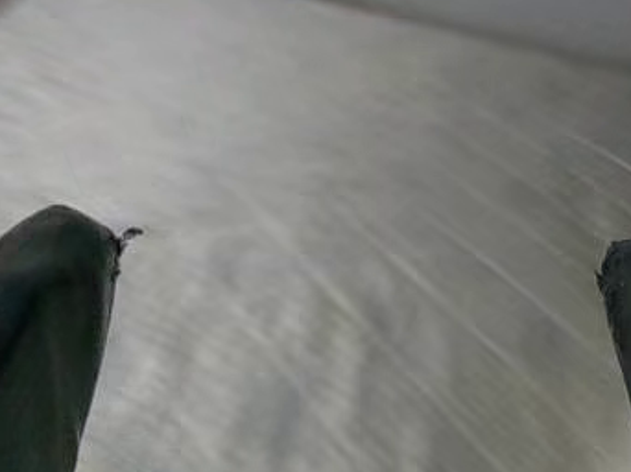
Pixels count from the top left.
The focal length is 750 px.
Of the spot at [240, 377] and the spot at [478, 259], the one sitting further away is the spot at [478, 259].
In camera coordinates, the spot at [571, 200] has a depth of 90.1 centimeters.
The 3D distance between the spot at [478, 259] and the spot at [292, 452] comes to 32.5 centimeters.
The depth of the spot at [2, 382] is 6.4 centimeters.
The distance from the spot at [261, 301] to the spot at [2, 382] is 60.5 centimeters.
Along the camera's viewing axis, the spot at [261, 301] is 66.7 centimeters out.
